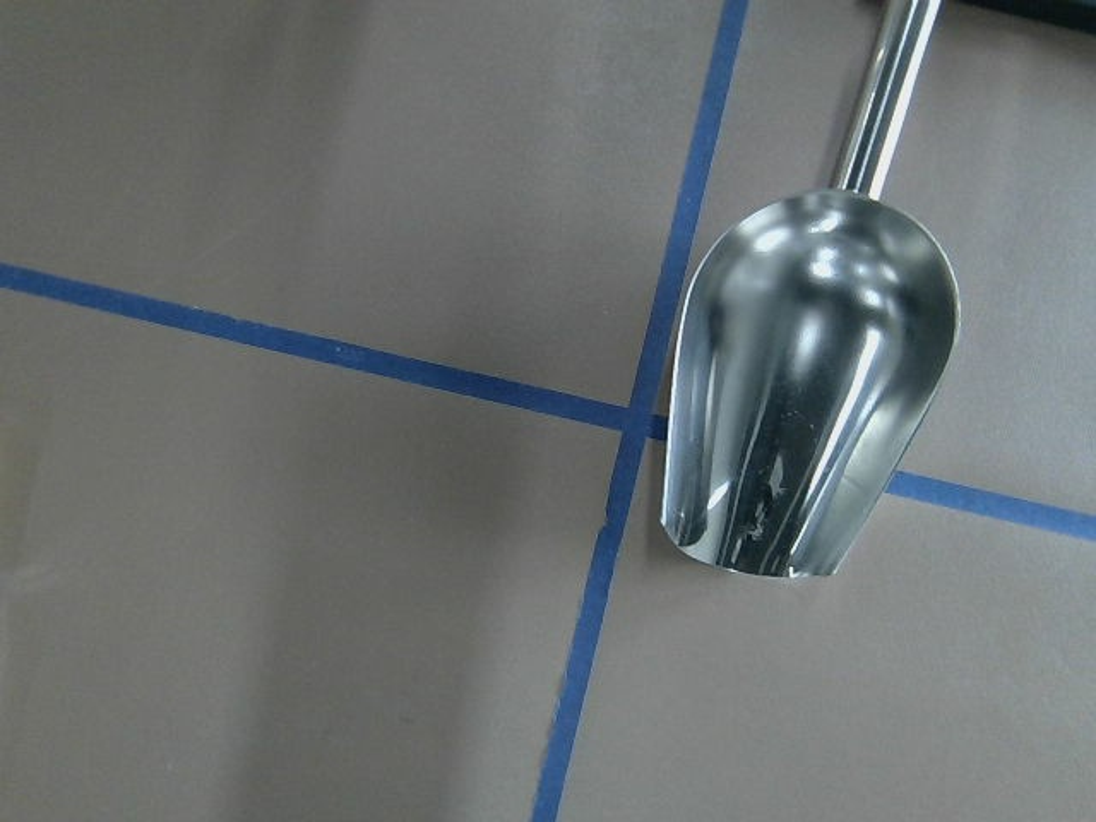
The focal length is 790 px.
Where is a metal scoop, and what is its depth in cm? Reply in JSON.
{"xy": [819, 321], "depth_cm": 29.2}
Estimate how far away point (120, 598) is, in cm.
32.5
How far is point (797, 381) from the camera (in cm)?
29.6
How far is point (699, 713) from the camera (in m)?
0.320
